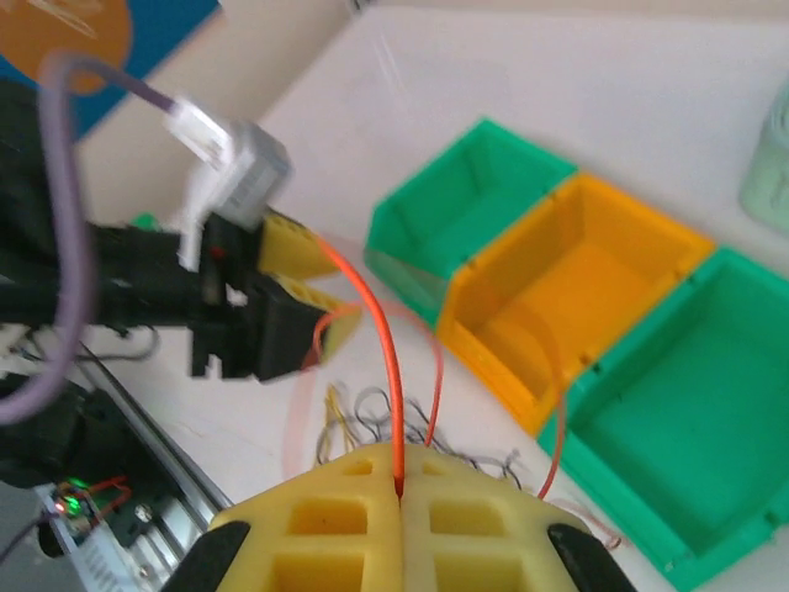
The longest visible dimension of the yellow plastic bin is 179mm.
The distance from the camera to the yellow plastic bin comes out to 435mm.
